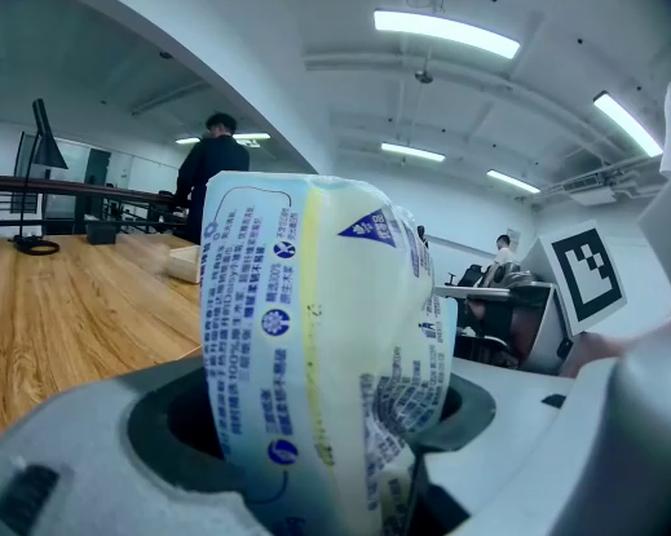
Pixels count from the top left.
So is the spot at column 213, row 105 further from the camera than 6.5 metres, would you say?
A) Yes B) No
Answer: B
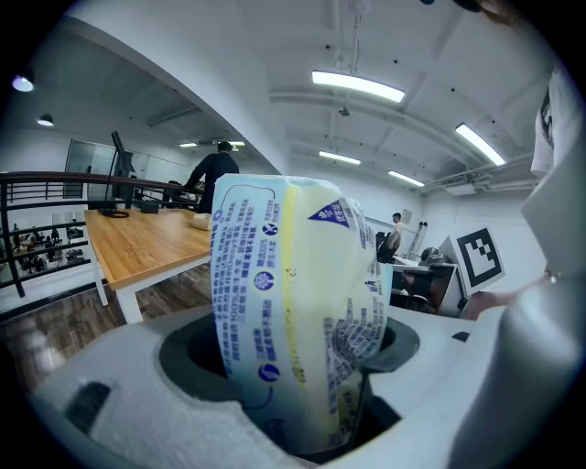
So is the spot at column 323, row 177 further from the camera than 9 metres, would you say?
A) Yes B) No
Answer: B
